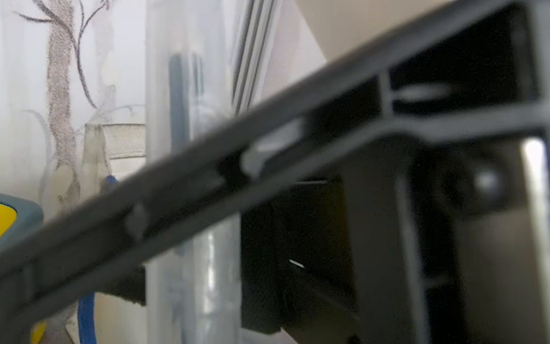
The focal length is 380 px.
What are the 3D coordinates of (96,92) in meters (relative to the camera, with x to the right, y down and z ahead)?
(-0.253, -0.107, 0.499)

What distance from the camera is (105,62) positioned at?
49.2 cm

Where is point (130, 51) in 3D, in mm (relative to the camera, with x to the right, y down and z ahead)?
(-211, -165, 521)

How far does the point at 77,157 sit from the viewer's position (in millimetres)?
514

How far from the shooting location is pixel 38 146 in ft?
1.49

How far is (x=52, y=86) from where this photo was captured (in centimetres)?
43.8

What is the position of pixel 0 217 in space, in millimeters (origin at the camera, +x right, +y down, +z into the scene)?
(-224, 36, 272)

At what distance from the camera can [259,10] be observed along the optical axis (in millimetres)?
694

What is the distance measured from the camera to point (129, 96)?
55.5cm

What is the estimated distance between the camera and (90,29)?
17.78 inches

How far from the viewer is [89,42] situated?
18.08 inches

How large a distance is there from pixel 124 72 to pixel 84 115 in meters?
0.08

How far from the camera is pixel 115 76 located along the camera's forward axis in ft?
1.70
